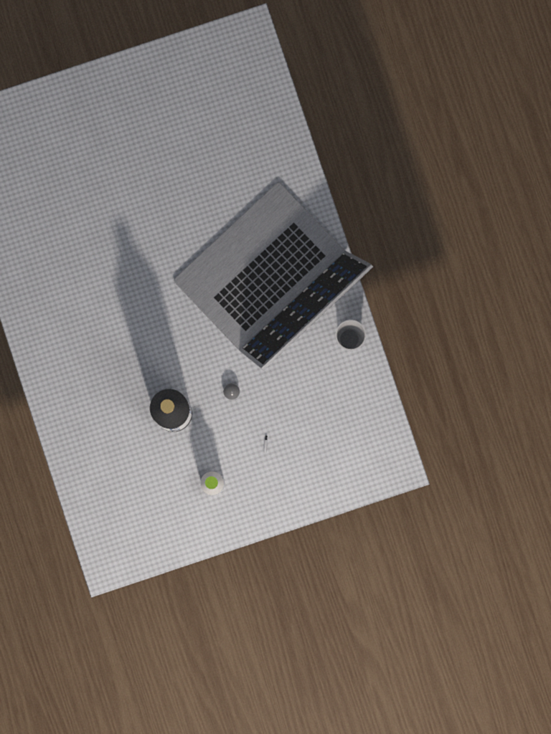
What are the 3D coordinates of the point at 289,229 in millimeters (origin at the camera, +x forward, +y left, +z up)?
(5281, -33, 328)

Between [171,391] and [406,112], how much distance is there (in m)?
1.365

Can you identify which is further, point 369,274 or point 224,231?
point 369,274

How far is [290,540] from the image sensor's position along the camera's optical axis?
5910mm

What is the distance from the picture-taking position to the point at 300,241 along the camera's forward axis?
17.318 feet

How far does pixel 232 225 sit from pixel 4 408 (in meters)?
1.011

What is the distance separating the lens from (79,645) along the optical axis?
19.322 feet

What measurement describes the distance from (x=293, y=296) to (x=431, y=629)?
44.55 inches

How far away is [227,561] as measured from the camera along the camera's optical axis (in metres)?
5.906

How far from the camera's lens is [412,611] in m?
5.895

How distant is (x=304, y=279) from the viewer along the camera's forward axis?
17.299ft

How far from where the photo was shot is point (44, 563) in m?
5.906

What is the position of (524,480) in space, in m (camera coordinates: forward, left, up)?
(5.921, -0.667, -0.304)

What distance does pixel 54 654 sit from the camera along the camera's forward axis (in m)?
5.888

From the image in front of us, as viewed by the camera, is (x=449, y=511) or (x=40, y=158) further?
(x=449, y=511)

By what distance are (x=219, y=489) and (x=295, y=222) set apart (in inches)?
26.39
